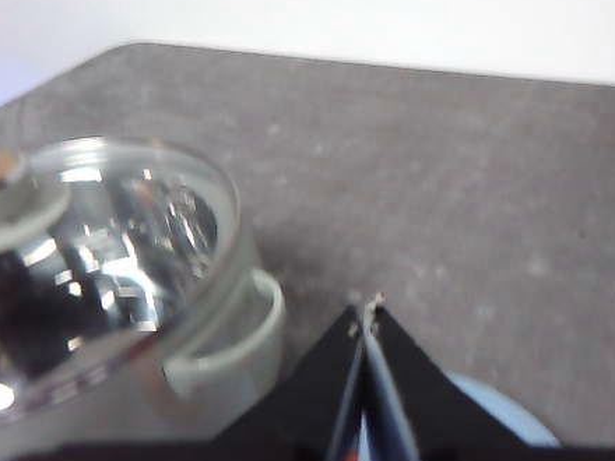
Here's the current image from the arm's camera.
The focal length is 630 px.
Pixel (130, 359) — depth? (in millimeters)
Roughly 295 mm.
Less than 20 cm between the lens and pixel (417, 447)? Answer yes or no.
Yes
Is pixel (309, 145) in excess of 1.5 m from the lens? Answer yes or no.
No
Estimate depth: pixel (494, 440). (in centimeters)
Approximately 8.0 cm.
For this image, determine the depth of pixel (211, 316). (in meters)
I'd say 0.324 m.
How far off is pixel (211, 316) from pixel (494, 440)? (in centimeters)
Looks like 25.4 cm.
